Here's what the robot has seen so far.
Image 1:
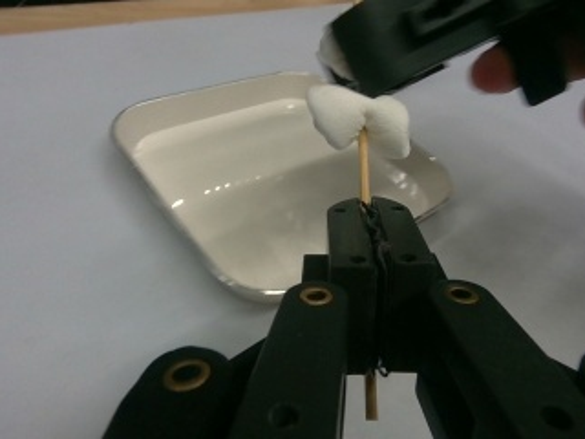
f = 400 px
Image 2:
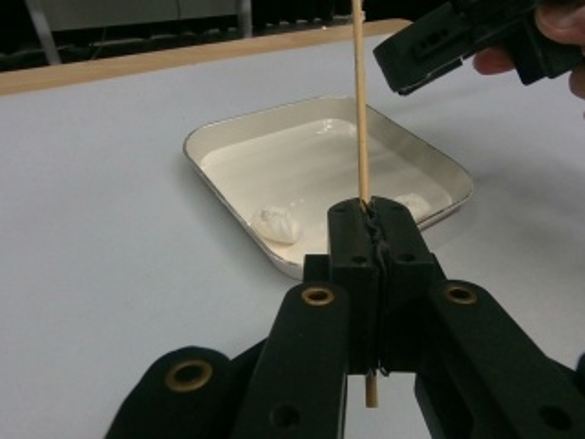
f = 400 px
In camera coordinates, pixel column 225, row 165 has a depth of 27.5cm.
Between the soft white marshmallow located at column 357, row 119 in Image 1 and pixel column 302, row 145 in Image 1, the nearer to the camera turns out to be the soft white marshmallow located at column 357, row 119 in Image 1.
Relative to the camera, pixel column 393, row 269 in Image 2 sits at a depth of 7.6cm.
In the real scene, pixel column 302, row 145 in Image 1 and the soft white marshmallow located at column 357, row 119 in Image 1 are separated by 12.7cm, point to point.
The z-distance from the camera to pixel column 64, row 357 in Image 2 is 17.5cm.
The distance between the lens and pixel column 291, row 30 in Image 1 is 37.8cm.
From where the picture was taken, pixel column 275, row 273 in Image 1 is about 18.4cm away.
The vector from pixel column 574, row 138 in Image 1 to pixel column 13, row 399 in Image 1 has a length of 39.9cm.
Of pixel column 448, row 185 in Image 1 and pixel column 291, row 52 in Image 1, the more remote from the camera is pixel column 291, row 52 in Image 1.
